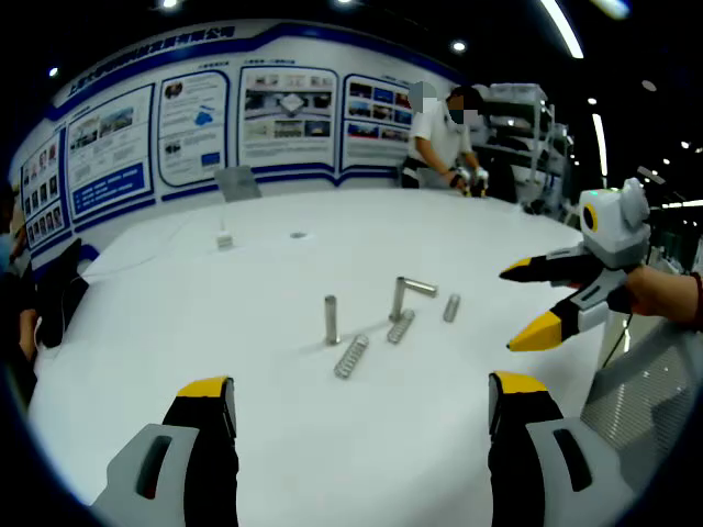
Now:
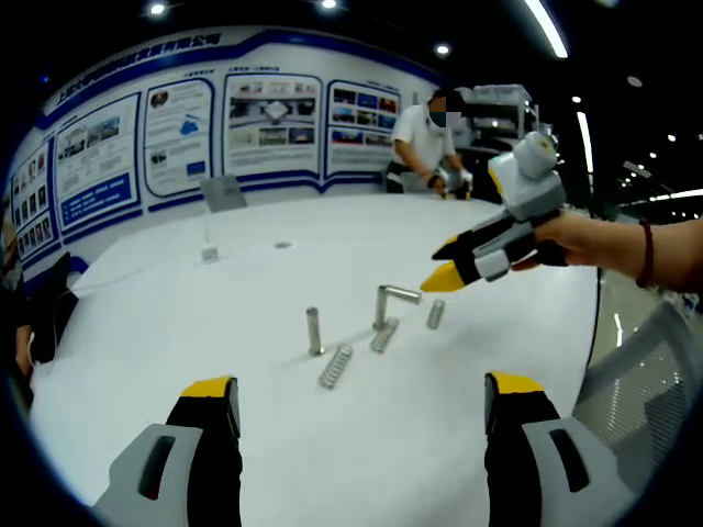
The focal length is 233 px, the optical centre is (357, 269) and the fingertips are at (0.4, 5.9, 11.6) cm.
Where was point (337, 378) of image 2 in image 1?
[352, 368]
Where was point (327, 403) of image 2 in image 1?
[341, 393]
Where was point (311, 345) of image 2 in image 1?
[327, 334]
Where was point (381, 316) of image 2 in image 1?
[398, 308]
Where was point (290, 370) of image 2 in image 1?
[304, 359]
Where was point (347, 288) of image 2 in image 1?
[364, 278]
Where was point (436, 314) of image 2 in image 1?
[452, 308]
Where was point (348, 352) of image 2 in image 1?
[365, 343]
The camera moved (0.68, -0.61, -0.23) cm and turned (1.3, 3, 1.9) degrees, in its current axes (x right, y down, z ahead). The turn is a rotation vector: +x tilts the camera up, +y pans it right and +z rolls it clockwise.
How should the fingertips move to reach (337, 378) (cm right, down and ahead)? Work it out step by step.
Same point in image 1: (352, 368)
Lens distortion: small
Corrected for the turn = (352, 368) rotated by (-1.3, -3, -1.9) degrees = (343, 375)
Shift in x = 343 - 337 = 6 px, too small to triangulate
Depth ≈ 21.2 cm
Right of the camera ≈ -1.9 cm
Down from the camera ≈ 10.8 cm
From the fingertips = (right, down, depth) - fingertips = (-1.9, 10.8, 21.2) - (0.4, 5.9, 11.6) = (-2.3, 4.9, 9.6) cm
Between the fingers? no
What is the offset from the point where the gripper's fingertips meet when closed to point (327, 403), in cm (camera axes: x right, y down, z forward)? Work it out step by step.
Same point in image 1: (341, 393)
Lens distortion: too large to triangulate
Depth ≈ 18.6 cm
Right of the camera ≈ -2.7 cm
Down from the camera ≈ 12.2 cm
From the fingertips = (right, down, depth) - fingertips = (-2.7, 12.2, 18.6) - (0.4, 5.9, 11.6) = (-3.1, 6.3, 7.0) cm
Between the fingers? no
